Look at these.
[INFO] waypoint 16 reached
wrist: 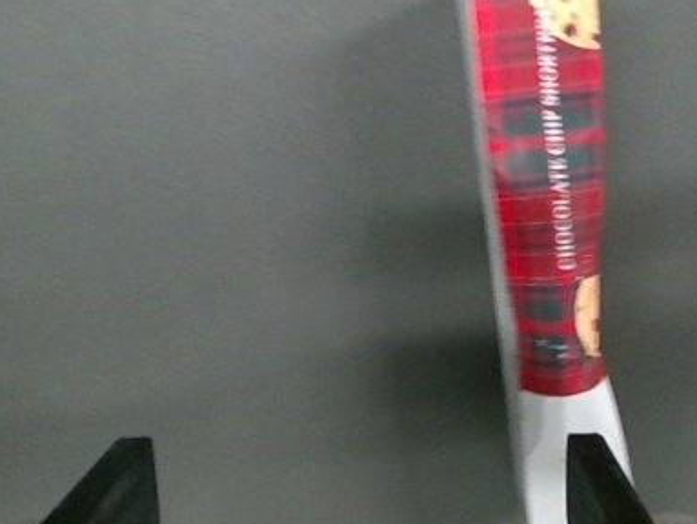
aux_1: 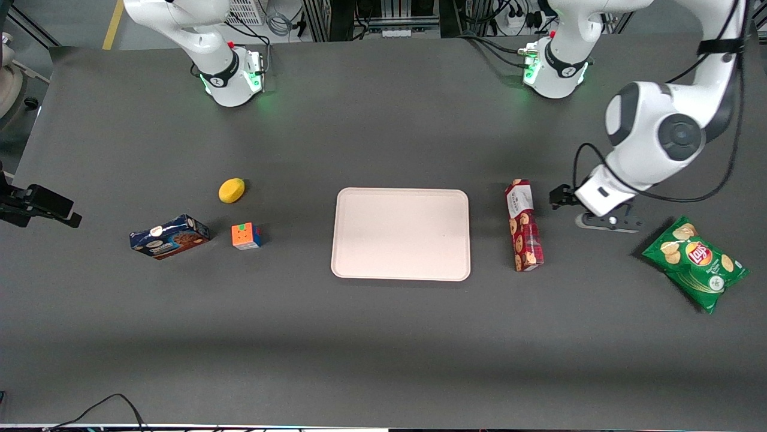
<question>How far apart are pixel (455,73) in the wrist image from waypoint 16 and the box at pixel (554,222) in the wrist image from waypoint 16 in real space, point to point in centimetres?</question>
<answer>About 11 centimeters.</answer>
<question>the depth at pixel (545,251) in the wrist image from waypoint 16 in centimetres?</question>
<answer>About 22 centimeters.</answer>
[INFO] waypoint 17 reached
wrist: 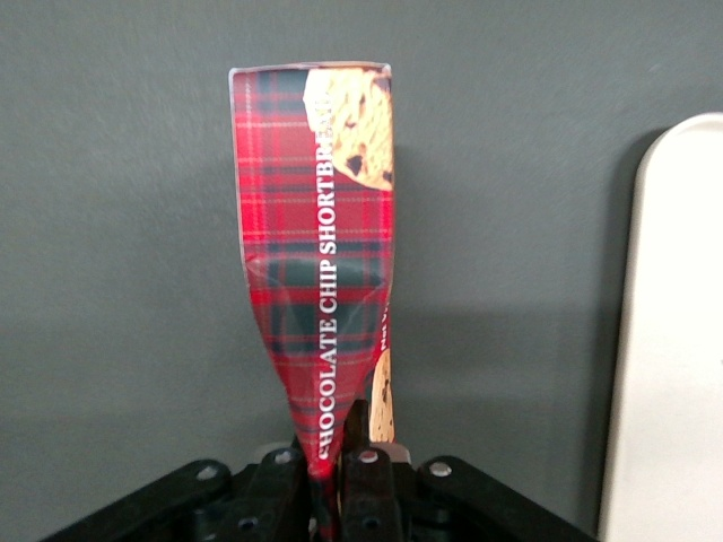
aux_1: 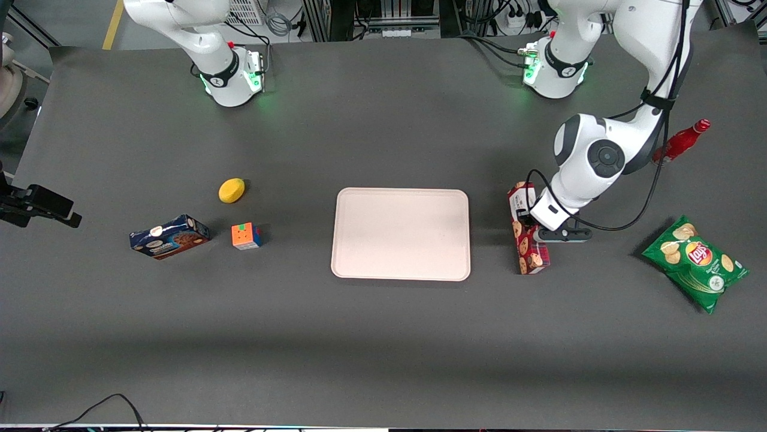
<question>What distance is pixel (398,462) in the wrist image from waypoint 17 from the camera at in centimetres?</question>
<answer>About 12 centimeters.</answer>
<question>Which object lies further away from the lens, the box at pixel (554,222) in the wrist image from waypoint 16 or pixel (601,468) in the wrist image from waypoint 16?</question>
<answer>The box at pixel (554,222) in the wrist image from waypoint 16.</answer>
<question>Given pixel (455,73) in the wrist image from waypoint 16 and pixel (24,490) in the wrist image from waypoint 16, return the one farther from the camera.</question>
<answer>Pixel (24,490) in the wrist image from waypoint 16.</answer>
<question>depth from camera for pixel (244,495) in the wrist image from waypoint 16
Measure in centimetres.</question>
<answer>About 36 centimeters.</answer>
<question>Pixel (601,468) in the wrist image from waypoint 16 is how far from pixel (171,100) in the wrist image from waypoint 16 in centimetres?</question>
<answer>About 24 centimeters.</answer>
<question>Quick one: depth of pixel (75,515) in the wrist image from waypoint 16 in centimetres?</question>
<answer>About 12 centimeters.</answer>
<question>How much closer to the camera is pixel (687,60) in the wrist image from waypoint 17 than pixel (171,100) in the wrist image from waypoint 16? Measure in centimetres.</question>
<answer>9 centimeters.</answer>
